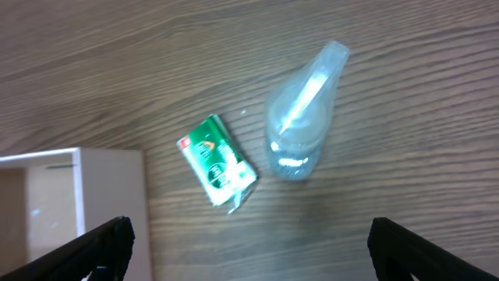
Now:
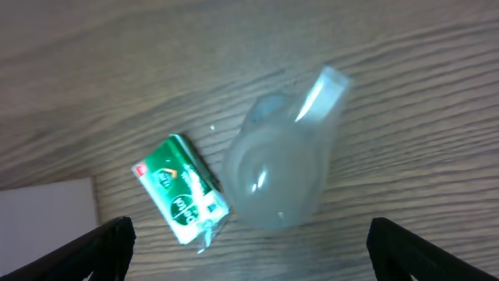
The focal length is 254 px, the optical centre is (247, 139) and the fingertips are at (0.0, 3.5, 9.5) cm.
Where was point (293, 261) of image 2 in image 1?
[308, 228]
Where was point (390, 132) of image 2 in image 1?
[396, 118]
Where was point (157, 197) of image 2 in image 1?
[197, 165]
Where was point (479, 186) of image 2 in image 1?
[477, 166]
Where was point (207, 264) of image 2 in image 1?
[234, 227]
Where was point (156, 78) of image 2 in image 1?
[198, 70]
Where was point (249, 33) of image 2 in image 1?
[277, 34]
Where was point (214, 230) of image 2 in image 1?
[243, 194]
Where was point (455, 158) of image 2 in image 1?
[455, 142]
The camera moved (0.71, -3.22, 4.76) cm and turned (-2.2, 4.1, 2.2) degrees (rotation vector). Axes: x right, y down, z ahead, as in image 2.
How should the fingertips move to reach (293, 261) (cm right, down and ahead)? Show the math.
In image 1: (308, 228)
Lens distortion: small
Corrected for the turn = (308, 228) rotated by (2.2, -4.1, -2.2) degrees = (292, 214)
Disparity in y = 214 - 261 = -47 px
Pixels from centre = 214 - 139 = 75 px
Depth = (focal length * move down - pixels from centre * move ahead) / disparity = (254 * (-3.22) - 75 * 4.76) / (-47) = (-817.88 - 357) / (-47) = -1174.88 / (-47) = 25.0 cm
Right of the camera: about 4.6 cm
Down from the camera: about 12.2 cm
From the fingertips = (right, down, depth) - fingertips = (4.6, 12.2, 25.0) - (0.0, 3.5, 9.5) = (4.6, 8.7, 15.5) cm
Between the fingers? no
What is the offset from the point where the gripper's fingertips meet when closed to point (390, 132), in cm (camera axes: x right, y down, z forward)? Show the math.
In image 1: (396, 118)
Lens distortion: small
Corrected for the turn = (396, 118) rotated by (2.2, -4.1, -2.2) degrees = (372, 104)
Disparity in y = 104 - 132 = -28 px
Pixels from centre = 104 - 139 = -35 px
Depth = (focal length * move down - pixels from centre * move ahead) / disparity = (254 * (-3.22) - (-35) * 4.76) / (-28) = (-817.88 - (-166.6)) / (-28) = -651.28 / (-28) = 23.3 cm
Right of the camera: about 13.3 cm
Down from the camera: about -0.7 cm
From the fingertips = (right, down, depth) - fingertips = (13.3, -0.7, 23.3) - (0.0, 3.5, 9.5) = (13.3, -4.2, 13.8) cm
Between the fingers? no
